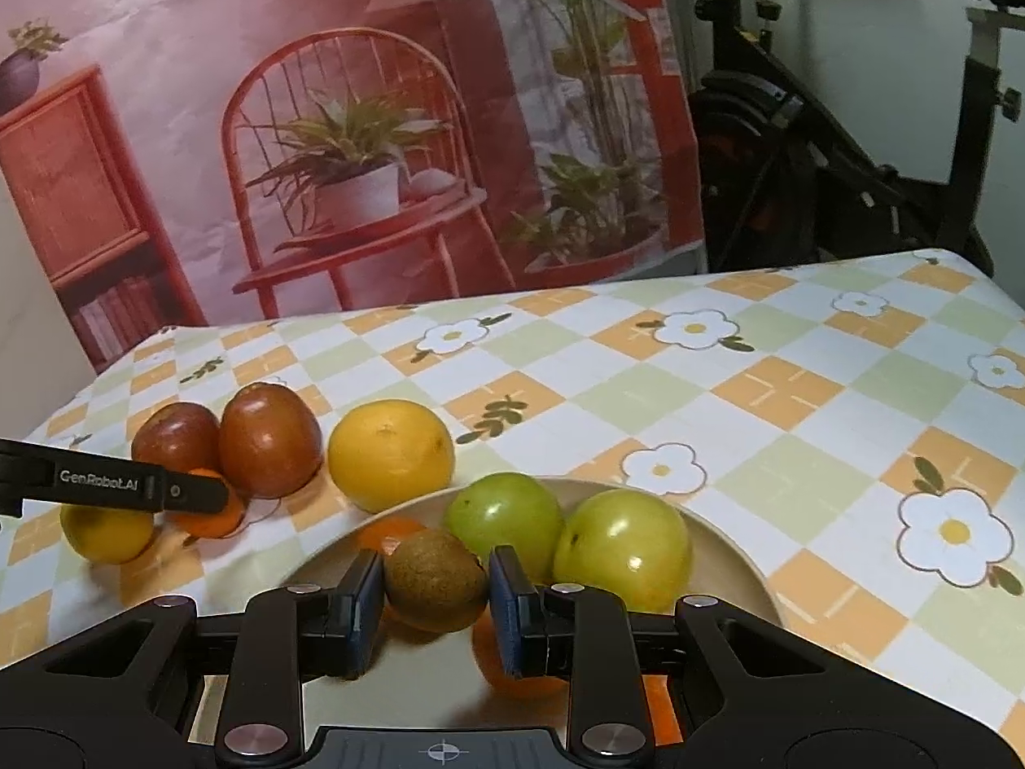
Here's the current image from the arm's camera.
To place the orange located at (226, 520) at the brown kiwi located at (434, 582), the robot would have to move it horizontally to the right in the image.
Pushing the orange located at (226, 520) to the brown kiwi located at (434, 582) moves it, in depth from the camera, closer
